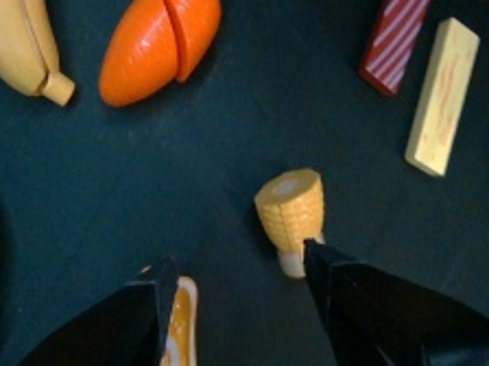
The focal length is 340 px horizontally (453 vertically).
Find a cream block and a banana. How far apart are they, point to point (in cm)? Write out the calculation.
Cream block: at (442, 96), depth ≈ 23.1 cm
Banana: at (12, 16), depth ≈ 16.0 cm
Offset in the image plane ≈ 24.7 cm
Depth offset = 23.1 − 16.0 = 7.1 cm
Straight-line distance = √(offset in the image plane² + depth offset²) = √(24.7² + 7.1²) = 25.7 cm
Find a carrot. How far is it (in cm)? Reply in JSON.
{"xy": [162, 38], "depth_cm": 17.0}
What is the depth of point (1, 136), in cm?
18.6
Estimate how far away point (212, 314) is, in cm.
22.1
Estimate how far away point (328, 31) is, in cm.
21.8
